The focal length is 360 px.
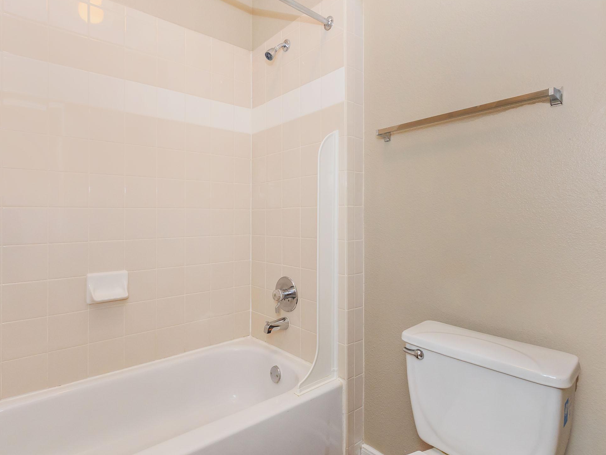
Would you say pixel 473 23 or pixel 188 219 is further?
pixel 188 219

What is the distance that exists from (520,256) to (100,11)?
1.95m

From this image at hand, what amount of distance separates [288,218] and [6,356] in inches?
50.8

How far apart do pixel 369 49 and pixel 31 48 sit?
1392 mm

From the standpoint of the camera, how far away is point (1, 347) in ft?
4.50

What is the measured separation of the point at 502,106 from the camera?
115 centimetres

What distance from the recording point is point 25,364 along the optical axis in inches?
55.9

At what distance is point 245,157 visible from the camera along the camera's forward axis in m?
2.06

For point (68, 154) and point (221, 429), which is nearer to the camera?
point (221, 429)

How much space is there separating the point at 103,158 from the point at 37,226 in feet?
1.26

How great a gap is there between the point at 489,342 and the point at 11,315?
174cm

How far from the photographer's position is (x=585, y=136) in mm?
1018

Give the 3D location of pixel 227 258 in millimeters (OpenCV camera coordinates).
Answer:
(-424, 174, 1997)

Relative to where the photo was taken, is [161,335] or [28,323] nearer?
[28,323]

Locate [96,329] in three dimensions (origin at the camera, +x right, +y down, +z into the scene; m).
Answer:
(-0.92, 0.45, 1.58)

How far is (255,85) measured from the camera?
2.08 m

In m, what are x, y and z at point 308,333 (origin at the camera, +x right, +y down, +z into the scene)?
(0.03, 0.51, 1.73)

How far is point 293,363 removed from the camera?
5.69ft

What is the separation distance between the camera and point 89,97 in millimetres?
1525

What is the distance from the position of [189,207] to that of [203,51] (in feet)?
2.74

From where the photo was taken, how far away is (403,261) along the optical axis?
147 centimetres

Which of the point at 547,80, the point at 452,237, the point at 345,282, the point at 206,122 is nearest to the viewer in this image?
the point at 547,80

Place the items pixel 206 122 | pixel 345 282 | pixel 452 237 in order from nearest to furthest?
1. pixel 452 237
2. pixel 345 282
3. pixel 206 122
